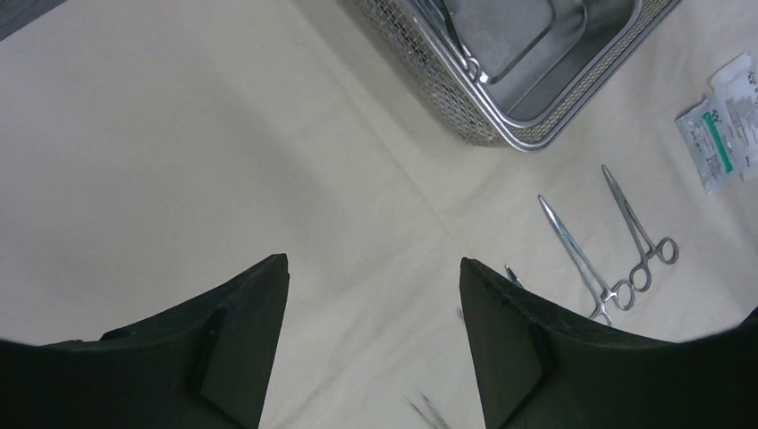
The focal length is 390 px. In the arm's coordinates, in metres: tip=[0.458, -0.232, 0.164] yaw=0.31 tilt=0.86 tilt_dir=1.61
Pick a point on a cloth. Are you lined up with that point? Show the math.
Cloth: pixel (224, 136)
Spot straight below the gripper: (320, 231)
Gap right in the picture ≈ -0.063 m
Gap up in the picture ≈ 0.065 m
Picture right, in the arm's axes = (cos(yaw), sin(yaw)) = (cos(0.31), sin(0.31)) = (0.952, 0.305)
Picture up, in the arm's axes = (-sin(yaw), cos(yaw)) = (-0.305, 0.952)
Move = gap right · picture right + gap up · picture up = -0.063 · (0.952, 0.305) + 0.065 · (-0.305, 0.952) = (-0.080, 0.043) m
Target = tip + move = (0.458, -0.232) + (-0.080, 0.043) = (0.378, -0.189) m
Length of the move = √((-0.080)² + 0.043²) = 0.091 m
Lined up (within 0.02 m)? 0.091 ≥ 0.02, so no
